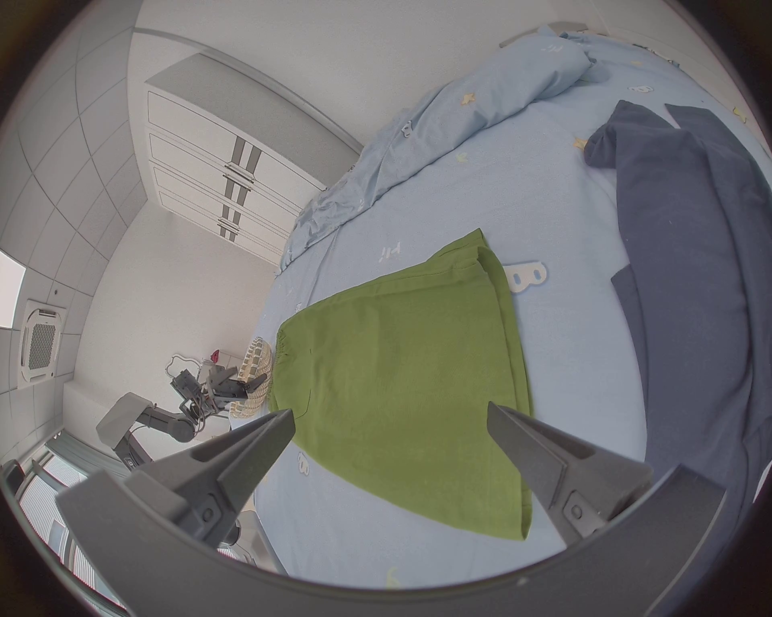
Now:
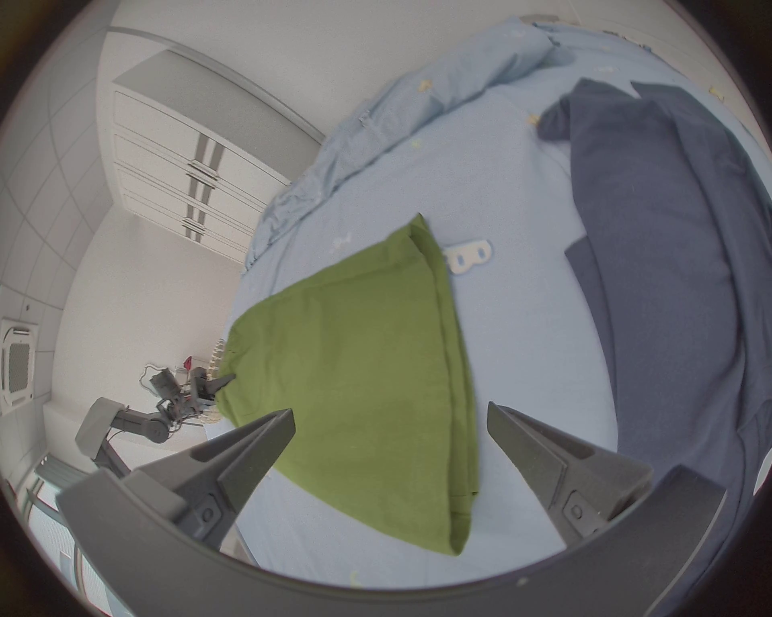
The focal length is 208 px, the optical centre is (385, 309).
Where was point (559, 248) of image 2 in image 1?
[606, 274]
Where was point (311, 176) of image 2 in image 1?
[353, 184]
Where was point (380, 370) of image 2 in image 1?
[441, 379]
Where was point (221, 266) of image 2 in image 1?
[253, 266]
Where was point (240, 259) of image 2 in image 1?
[275, 260]
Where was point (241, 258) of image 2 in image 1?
[275, 259]
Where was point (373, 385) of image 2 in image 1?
[434, 392]
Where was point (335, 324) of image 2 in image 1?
[393, 333]
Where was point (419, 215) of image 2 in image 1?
[479, 232]
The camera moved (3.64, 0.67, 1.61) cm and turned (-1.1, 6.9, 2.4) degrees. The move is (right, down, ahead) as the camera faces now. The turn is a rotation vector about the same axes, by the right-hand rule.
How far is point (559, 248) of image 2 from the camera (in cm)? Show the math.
Same point in image 1: (606, 274)
Lens distortion: too large to triangulate
Estimated depth: about 12.2 cm
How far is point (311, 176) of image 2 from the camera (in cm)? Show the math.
Same point in image 1: (353, 184)
Lens distortion: too large to triangulate
Estimated depth: about 52.7 cm
